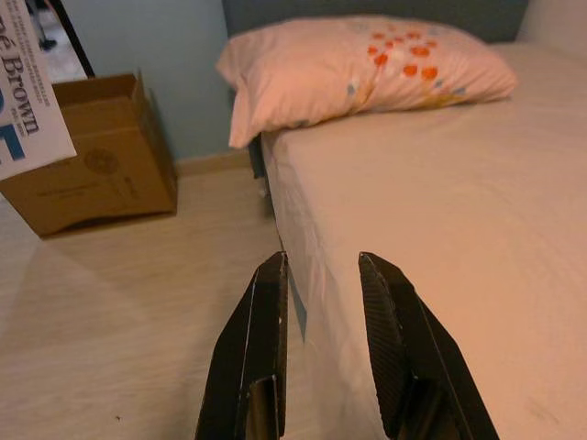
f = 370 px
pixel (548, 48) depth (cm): 102
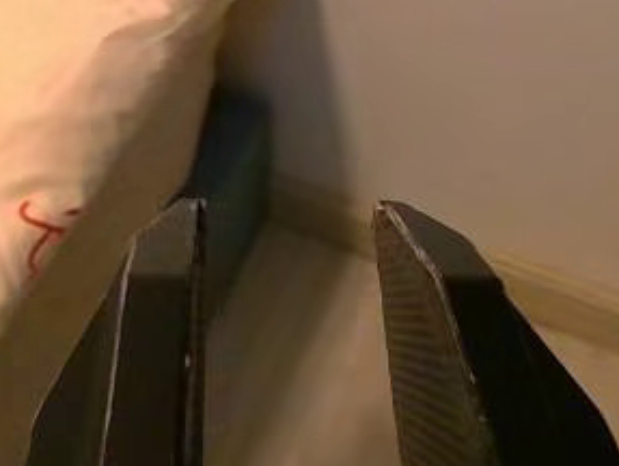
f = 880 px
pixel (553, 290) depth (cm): 90
